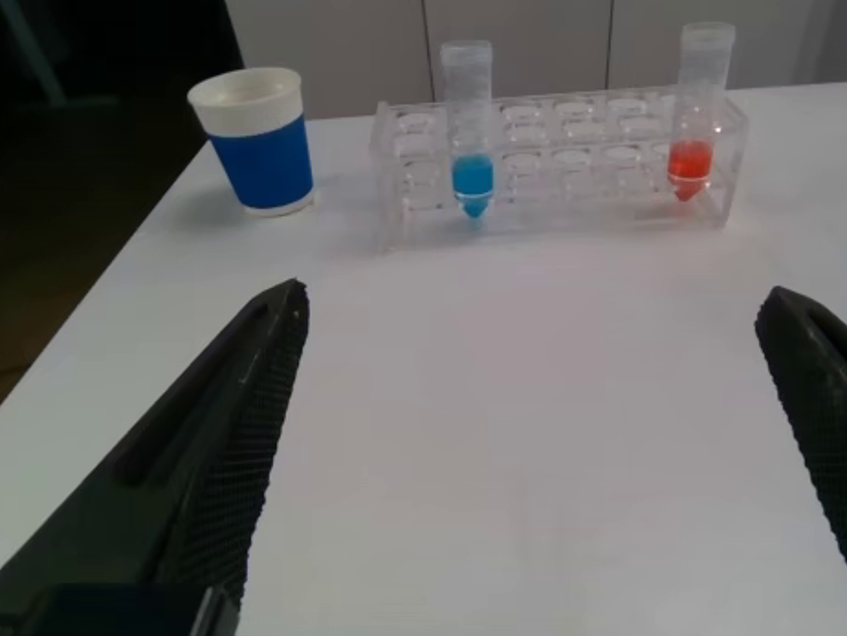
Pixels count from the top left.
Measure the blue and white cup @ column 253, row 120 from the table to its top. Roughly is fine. 4 inches
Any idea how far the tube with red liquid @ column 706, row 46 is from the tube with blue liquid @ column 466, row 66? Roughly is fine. 6 inches
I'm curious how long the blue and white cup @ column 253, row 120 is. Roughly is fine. 4 inches
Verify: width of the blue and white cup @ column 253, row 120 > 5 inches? No
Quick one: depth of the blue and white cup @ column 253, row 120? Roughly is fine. 16 inches
